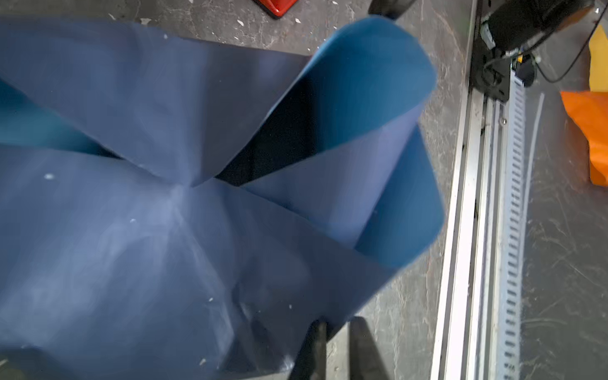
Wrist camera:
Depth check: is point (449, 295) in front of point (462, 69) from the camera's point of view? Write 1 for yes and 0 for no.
1
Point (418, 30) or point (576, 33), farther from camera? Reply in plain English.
Out of point (418, 30) and point (576, 33), the one further from the camera is point (576, 33).
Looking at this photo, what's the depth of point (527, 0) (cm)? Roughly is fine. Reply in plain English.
Along the camera's viewing axis, point (527, 0) is 33 cm out.
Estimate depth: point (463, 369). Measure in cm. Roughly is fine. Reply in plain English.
Looking through the camera, point (463, 369) is about 28 cm away.
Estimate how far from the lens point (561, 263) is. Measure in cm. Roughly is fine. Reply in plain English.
The distance from the camera to point (561, 263) is 36 cm.
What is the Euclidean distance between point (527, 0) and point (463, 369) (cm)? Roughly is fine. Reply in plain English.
In the real scene, point (527, 0) and point (463, 369) are separated by 43 cm, point to point.
